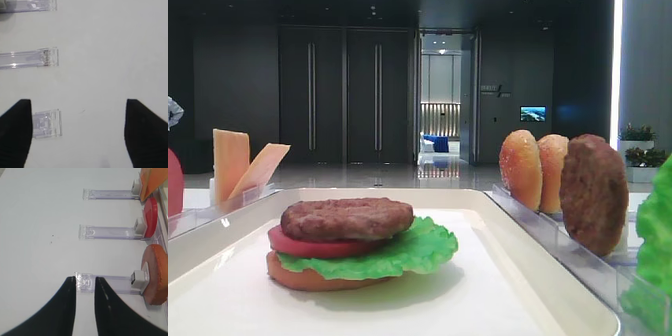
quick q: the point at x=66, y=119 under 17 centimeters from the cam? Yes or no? No
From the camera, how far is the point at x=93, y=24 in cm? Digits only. 44.9
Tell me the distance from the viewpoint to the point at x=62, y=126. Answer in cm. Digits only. 33.9
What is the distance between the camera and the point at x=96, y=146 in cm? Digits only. 32.4
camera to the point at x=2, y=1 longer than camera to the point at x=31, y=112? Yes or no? Yes
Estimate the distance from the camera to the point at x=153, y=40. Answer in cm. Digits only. 42.5
